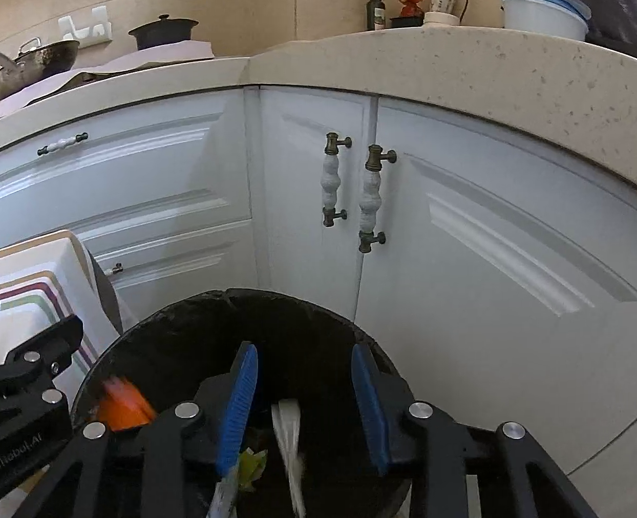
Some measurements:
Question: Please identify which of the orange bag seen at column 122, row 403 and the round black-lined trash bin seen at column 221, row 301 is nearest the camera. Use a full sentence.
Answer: The nearer to the camera, of the orange bag seen at column 122, row 403 and the round black-lined trash bin seen at column 221, row 301, is the orange bag.

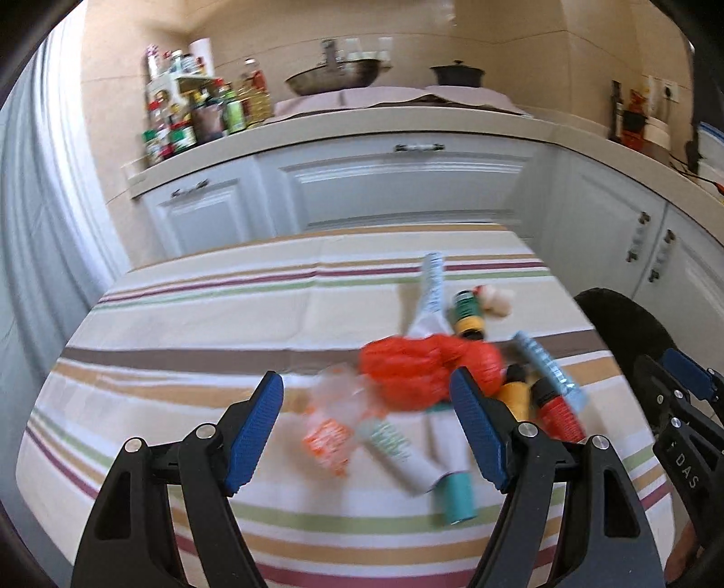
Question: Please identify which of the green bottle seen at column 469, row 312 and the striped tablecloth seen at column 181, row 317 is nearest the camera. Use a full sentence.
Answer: The nearer to the camera, of the green bottle seen at column 469, row 312 and the striped tablecloth seen at column 181, row 317, is the green bottle.

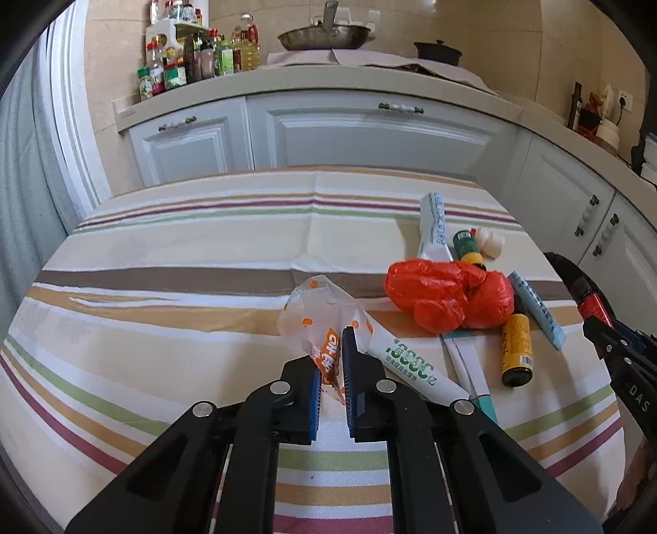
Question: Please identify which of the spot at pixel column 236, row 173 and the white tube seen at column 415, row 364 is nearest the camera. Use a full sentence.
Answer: The nearer to the camera, of the spot at pixel column 236, row 173 and the white tube seen at column 415, row 364, is the white tube seen at column 415, row 364.

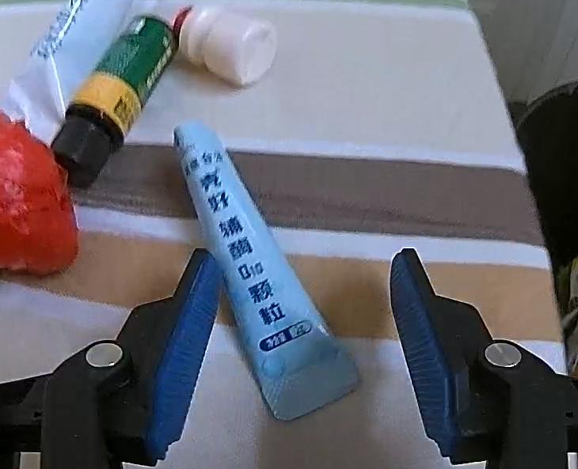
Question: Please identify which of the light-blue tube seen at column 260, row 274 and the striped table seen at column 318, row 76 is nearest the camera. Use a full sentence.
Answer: The nearer to the camera, of the light-blue tube seen at column 260, row 274 and the striped table seen at column 318, row 76, is the light-blue tube.

